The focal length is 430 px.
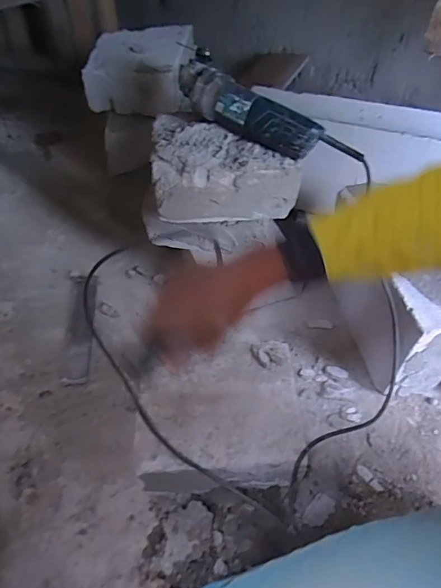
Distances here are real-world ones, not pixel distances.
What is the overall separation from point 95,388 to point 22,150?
2.890ft

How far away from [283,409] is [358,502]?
17.4 cm

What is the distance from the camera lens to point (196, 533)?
1.846 feet

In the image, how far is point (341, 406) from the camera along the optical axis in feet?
2.400

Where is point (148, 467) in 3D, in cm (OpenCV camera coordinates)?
(-9.6, 23.1, 56.5)

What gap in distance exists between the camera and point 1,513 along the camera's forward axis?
61.2 cm

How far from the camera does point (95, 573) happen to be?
572 mm

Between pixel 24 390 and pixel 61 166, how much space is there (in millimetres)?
734

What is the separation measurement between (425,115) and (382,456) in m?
0.769

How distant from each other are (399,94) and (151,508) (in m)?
1.337

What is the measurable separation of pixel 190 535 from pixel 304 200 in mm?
742

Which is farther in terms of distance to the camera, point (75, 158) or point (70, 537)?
point (75, 158)

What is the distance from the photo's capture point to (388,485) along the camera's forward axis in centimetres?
64.5

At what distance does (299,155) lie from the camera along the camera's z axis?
668 millimetres

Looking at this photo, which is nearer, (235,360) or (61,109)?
(235,360)

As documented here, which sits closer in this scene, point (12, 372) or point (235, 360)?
point (235, 360)

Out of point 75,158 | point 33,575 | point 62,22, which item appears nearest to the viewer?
point 33,575

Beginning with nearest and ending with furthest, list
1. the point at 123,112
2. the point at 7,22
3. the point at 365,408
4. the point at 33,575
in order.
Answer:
the point at 33,575
the point at 365,408
the point at 123,112
the point at 7,22

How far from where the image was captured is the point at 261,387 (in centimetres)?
64.9

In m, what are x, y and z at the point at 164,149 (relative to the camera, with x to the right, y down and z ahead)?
(-0.092, -0.237, 0.700)

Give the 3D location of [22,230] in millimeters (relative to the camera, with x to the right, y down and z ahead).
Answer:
(-482, -154, 1032)

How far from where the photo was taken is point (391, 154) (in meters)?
0.930

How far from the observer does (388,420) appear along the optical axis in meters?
0.721
